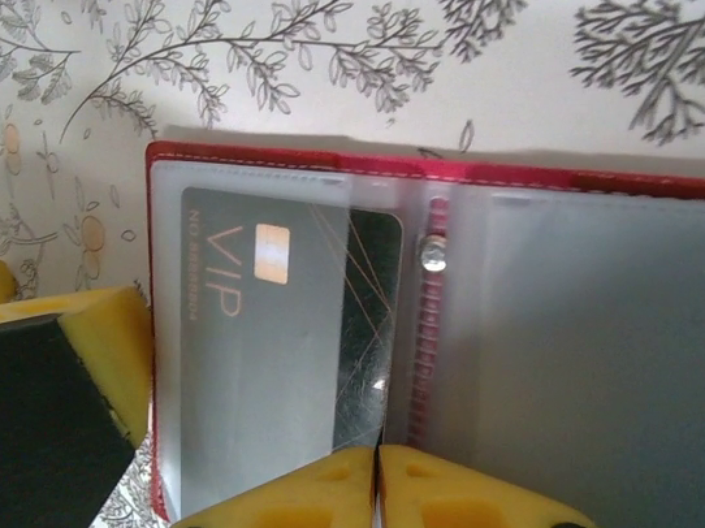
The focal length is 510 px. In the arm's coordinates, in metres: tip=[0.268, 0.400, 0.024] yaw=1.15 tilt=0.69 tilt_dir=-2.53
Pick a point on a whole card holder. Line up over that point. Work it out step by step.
Whole card holder: at (588, 356)
Going straight down, the gripper lands at: (398, 453)
Gap right in the image: about 0.035 m
Gap up in the image: about 0.024 m
Image right, in the arm's axes = (cos(yaw), sin(yaw)) = (cos(1.15), sin(1.15)) = (0.408, 0.913)
Image up, in the arm's axes = (-sin(yaw), cos(yaw)) = (-0.913, 0.408)
Move = gap right * image right + gap up * image up = 0.035 * (0.408, 0.913) + 0.024 * (-0.913, 0.408) = (-0.008, 0.042) m
Target = tip + move = (0.268, 0.400) + (-0.008, 0.042) = (0.260, 0.442) m
Length of the move = sqrt((-0.008)^2 + 0.042^2) = 0.043 m
Lined up before the move (within 0.02 m)? 0.043 >= 0.02, so no
